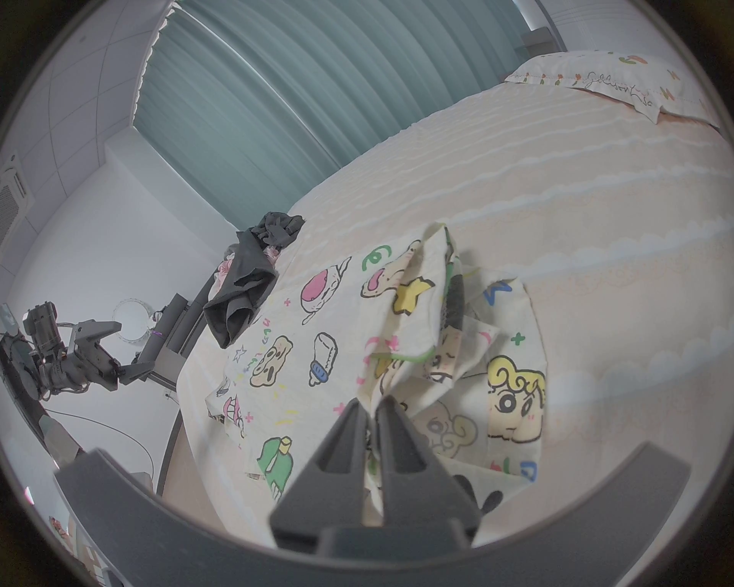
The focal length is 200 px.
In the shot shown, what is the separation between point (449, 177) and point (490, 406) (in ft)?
0.899

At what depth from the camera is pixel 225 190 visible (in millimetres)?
1749

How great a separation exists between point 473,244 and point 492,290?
59mm

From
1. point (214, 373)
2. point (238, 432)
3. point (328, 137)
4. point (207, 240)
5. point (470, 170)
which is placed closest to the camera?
point (238, 432)

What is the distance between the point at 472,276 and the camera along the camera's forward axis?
10.6cm

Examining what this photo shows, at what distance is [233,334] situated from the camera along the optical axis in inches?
13.96

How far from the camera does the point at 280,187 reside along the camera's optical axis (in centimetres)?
165.9

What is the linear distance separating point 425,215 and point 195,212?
2777 mm

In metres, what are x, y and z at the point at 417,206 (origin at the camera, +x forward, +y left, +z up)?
(0.237, -0.065, 0.112)

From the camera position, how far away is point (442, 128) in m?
0.446

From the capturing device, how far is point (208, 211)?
75.69 inches

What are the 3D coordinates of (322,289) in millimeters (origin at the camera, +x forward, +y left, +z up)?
(130, 30, 3)

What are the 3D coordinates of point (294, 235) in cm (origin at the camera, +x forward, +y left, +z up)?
(59.3, 22.7, 18.5)

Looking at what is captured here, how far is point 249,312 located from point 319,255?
0.206 meters

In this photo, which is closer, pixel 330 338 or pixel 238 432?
pixel 330 338

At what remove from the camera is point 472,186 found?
0.194 meters

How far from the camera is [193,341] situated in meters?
1.621

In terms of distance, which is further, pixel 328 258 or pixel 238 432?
pixel 328 258

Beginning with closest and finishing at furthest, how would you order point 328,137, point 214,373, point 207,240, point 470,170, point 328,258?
point 470,170 < point 328,258 < point 214,373 < point 328,137 < point 207,240

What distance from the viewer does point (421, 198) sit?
24.4 centimetres

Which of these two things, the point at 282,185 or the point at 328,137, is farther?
the point at 282,185

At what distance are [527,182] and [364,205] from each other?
0.278 metres

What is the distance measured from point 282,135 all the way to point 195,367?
5.525 feet
